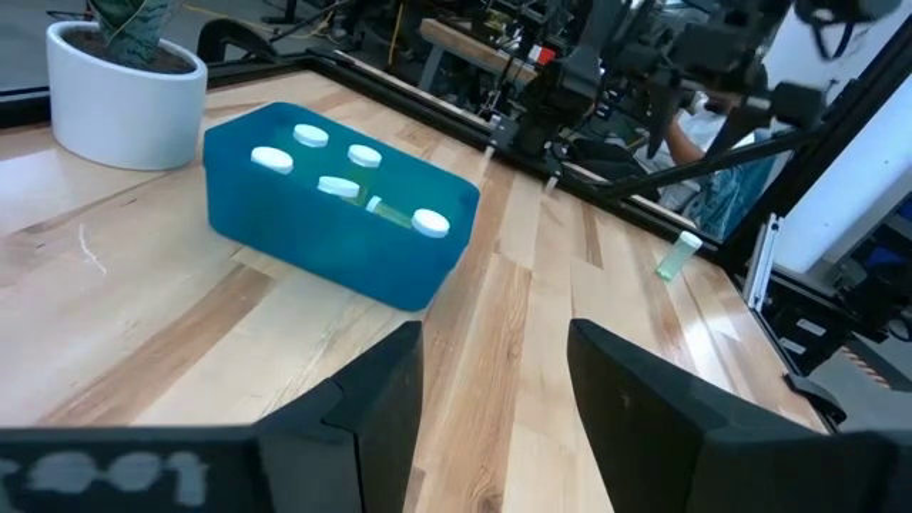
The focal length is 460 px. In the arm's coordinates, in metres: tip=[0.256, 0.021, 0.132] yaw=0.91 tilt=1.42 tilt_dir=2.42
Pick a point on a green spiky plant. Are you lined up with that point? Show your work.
Green spiky plant: pixel (131, 20)
Where the gripper would land if lowered vertically: below the image
Offset right in the image ≈ -0.238 m
Offset up in the image ≈ 0.259 m
Image right, in the arm's axes = (cos(yaw), sin(yaw)) = (cos(0.91), sin(0.91)) = (0.614, 0.790)
Image up, in the arm's axes = (-sin(yaw), cos(yaw)) = (-0.790, 0.614)
Move = offset right · image right + offset up · image up = -0.238 · (0.614, 0.790) + 0.259 · (-0.790, 0.614) = (-0.351, -0.029) m
Goal = tip + move = (0.256, 0.021) + (-0.351, -0.029) = (-0.095, -0.008) m
Length of the move = √((-0.351)² + (-0.029)²) = 0.352 m
Lined up (within 0.02 m)? 0.352 ≥ 0.02, so no
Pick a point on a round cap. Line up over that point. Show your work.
Round cap: pixel (432, 225)
Where the gripper would land if lowered vertically: below the image
Offset right in the image ≈ -0.001 m
Offset up in the image ≈ 0.211 m
Image right, in the arm's axes = (cos(yaw), sin(yaw)) = (cos(0.91), sin(0.91)) = (0.614, 0.790)
Image up, in the arm's axes = (-sin(yaw), cos(yaw)) = (-0.790, 0.614)
Move = offset right · image right + offset up · image up = -0.001 · (0.614, 0.790) + 0.211 · (-0.790, 0.614) = (-0.167, 0.129) m
Goal = tip + move = (0.256, 0.021) + (-0.167, 0.129) = (0.089, 0.150) m
Length of the move = √((-0.167)² + 0.129²) = 0.211 m
Already lined up (within 0.02 m)? 0.211 ≥ 0.02, so no
